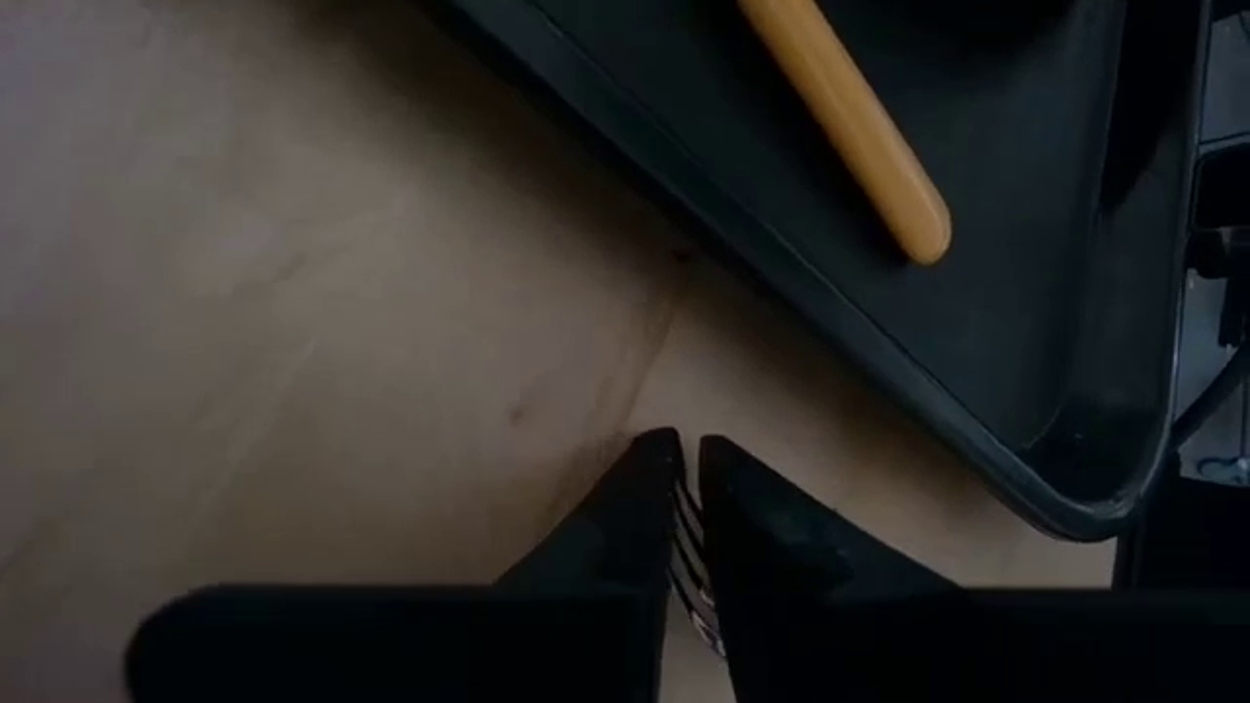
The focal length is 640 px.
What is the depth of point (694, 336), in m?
0.113
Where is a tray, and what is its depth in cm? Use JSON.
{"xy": [1012, 340], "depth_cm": 17.4}
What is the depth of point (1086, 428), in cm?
17.9
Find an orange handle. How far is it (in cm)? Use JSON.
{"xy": [879, 137], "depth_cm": 12.8}
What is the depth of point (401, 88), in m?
0.086
